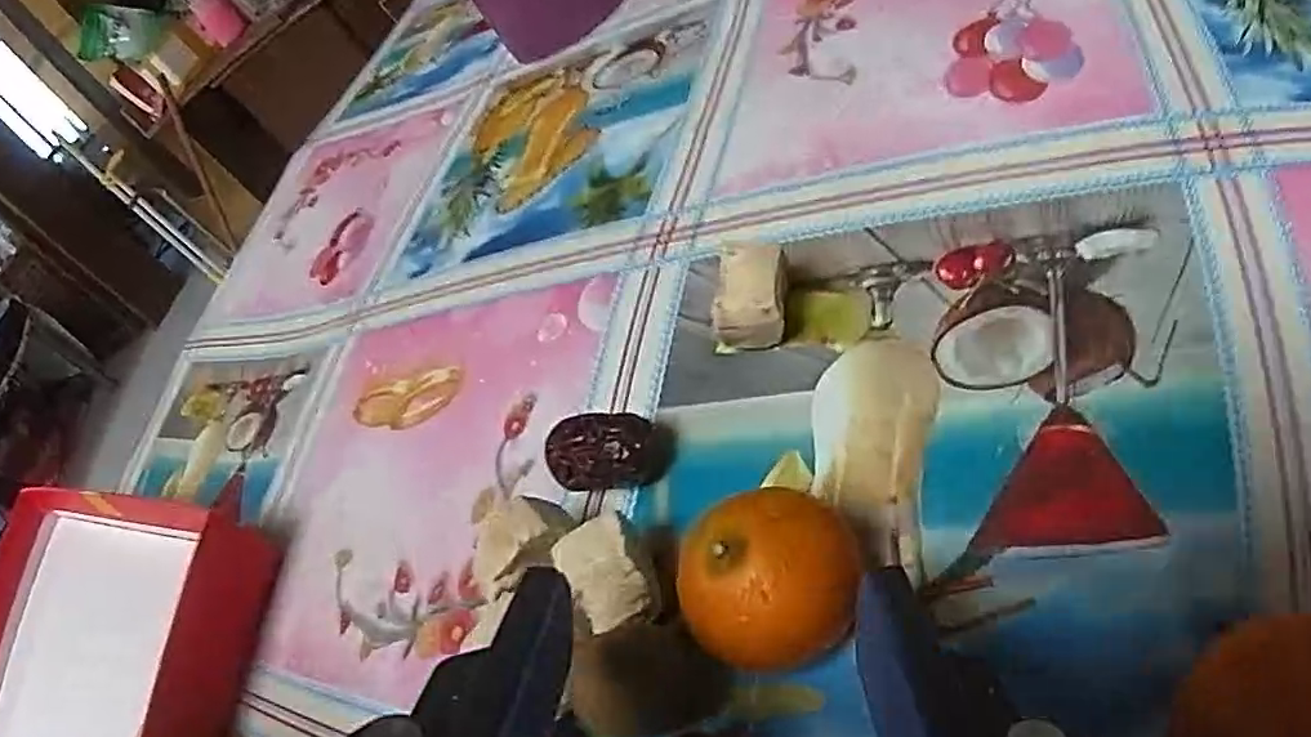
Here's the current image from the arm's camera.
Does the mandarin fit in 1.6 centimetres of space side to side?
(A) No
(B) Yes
(A)
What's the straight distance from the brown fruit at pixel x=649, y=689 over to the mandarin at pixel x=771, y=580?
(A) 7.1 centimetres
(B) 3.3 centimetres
(B)
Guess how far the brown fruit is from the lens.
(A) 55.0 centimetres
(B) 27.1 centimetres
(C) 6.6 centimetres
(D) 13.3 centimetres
(D)
